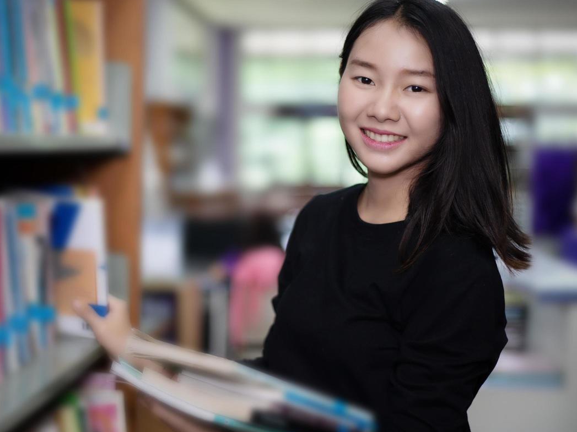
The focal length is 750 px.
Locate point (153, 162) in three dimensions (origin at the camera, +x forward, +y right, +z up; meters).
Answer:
(6.56, -1.18, 0.47)

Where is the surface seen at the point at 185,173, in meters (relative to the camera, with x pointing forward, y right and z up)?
(7.89, -1.08, 0.45)

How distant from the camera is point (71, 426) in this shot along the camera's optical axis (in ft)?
5.33

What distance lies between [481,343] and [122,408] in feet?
3.40

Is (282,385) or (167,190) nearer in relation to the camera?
(282,385)

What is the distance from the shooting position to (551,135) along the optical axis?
1029cm

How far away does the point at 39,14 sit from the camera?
157 centimetres

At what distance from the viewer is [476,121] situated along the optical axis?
981mm

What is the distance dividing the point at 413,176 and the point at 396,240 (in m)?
0.09

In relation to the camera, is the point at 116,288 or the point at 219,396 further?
the point at 116,288

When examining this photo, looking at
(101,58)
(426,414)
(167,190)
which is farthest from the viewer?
(167,190)

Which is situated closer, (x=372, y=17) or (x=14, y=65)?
(x=372, y=17)

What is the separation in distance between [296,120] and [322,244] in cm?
986

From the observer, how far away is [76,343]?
1.63 metres

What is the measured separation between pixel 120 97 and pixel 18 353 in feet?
2.38

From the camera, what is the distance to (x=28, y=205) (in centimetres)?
148

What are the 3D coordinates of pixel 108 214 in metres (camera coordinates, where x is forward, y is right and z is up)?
(1.92, -0.46, 0.00)

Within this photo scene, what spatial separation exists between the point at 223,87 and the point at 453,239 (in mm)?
9772

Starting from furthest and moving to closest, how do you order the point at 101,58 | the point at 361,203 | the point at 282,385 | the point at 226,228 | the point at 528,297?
the point at 226,228
the point at 528,297
the point at 101,58
the point at 361,203
the point at 282,385

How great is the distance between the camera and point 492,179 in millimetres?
997

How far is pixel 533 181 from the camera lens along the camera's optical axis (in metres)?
5.19

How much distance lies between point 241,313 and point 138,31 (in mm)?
2486

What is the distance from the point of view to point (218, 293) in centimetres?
448
